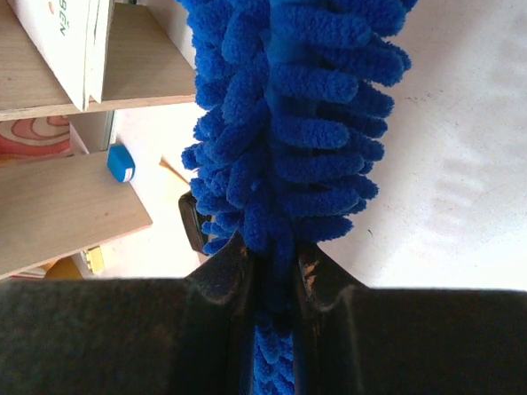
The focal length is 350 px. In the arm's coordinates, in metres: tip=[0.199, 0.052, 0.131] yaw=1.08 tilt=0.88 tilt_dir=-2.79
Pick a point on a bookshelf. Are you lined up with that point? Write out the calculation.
Bookshelf: pixel (51, 209)
Spot straight below the gripper: (403, 166)
Gap right in the image ~ -0.415 m
Gap up in the image ~ -0.120 m
Image right, in the arm's axes = (cos(yaw), sin(yaw)) = (cos(1.08), sin(1.08)) = (0.471, 0.882)
Image up, in the arm's axes = (-sin(yaw), cos(yaw)) = (-0.882, 0.471)
Move = gap right * image right + gap up * image up = -0.415 * (0.471, 0.882) + (-0.120) * (-0.882, 0.471) = (-0.090, -0.423) m
Goal = tip + move = (0.199, 0.052) + (-0.090, -0.423) = (0.109, -0.371) m
Length of the move = sqrt((-0.090)**2 + (-0.423)**2) = 0.432 m
Lined up (within 0.02 m)? 0.432 >= 0.02, so no
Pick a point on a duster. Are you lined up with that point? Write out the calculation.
Duster: pixel (299, 102)
Spot straight below the gripper: (403, 166)
Gap right in the image ~ 0.030 m, ignoring height (the point only appears left of the landing spot because of the viewpoint)
Gap up in the image ~ 0.056 m
Image right, in the arm's axes = (cos(yaw), sin(yaw)) = (cos(1.08), sin(1.08)) = (0.471, 0.882)
Image up, in the arm's axes = (-sin(yaw), cos(yaw)) = (-0.882, 0.471)
Move = gap right * image right + gap up * image up = 0.030 * (0.471, 0.882) + 0.056 * (-0.882, 0.471) = (-0.035, 0.053) m
Goal = tip + move = (0.199, 0.052) + (-0.035, 0.053) = (0.164, 0.105) m
Length of the move = sqrt((-0.035)**2 + 0.053**2) = 0.064 m
Lined up (within 0.02 m)? 0.064 >= 0.02, so no
